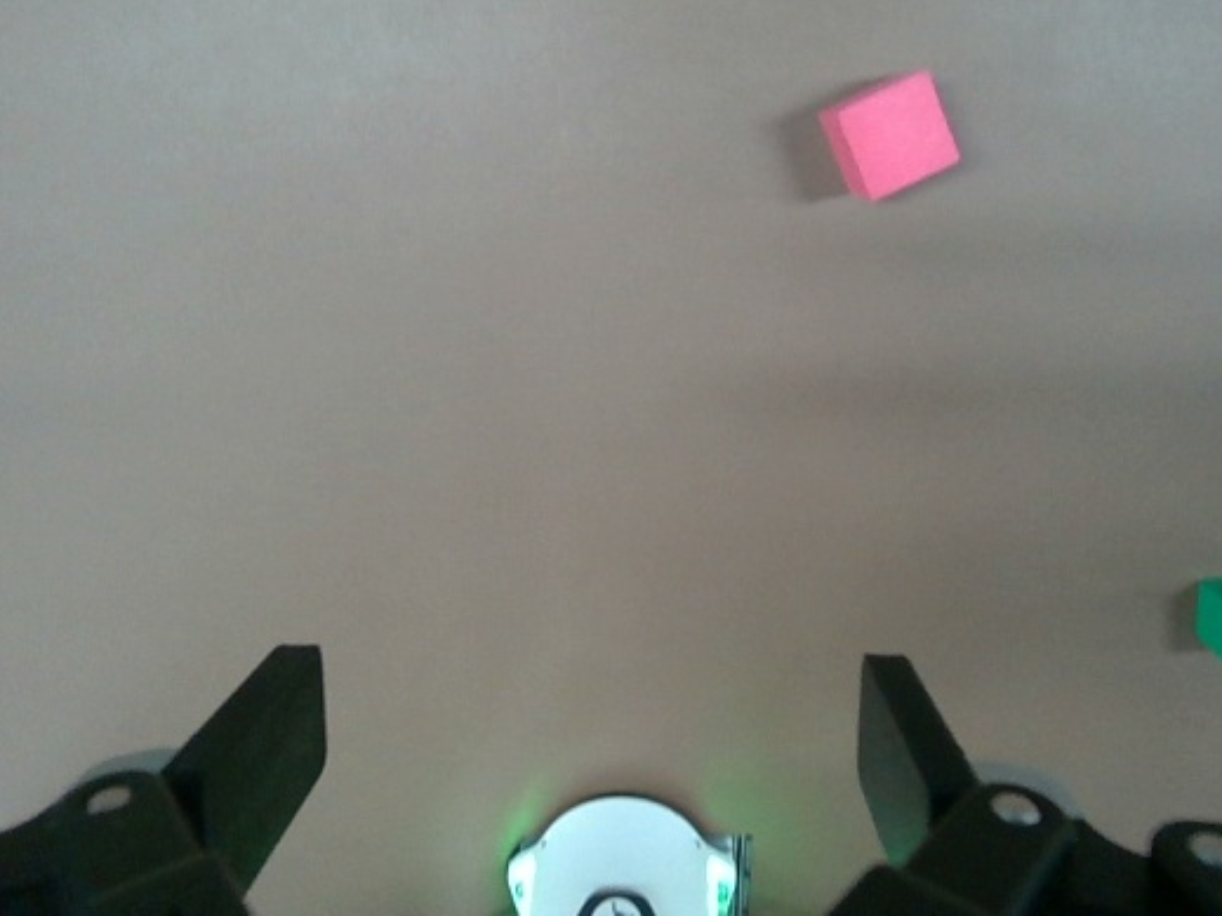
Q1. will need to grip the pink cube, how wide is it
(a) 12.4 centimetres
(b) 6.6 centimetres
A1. b

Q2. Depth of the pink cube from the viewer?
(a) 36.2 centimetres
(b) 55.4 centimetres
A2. b

